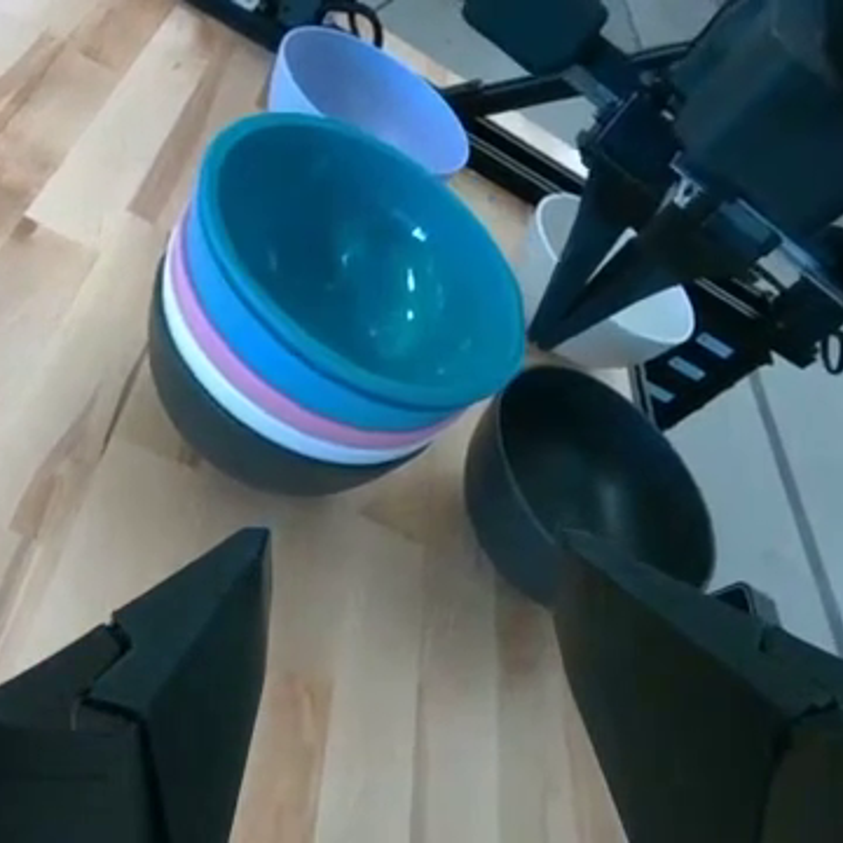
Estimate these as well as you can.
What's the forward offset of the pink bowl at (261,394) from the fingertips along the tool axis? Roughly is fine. 0.18 metres in the pointing direction.
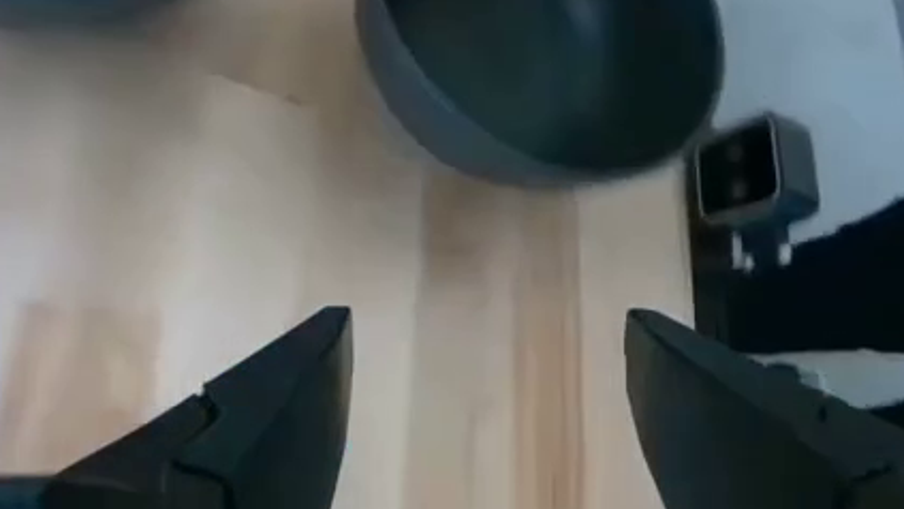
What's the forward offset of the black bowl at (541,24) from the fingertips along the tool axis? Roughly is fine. 0.21 metres in the pointing direction.
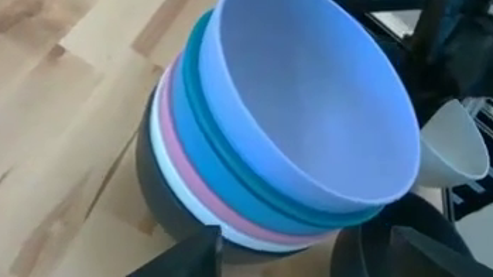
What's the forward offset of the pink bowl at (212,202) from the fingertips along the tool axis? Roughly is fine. 0.12 metres in the pointing direction.
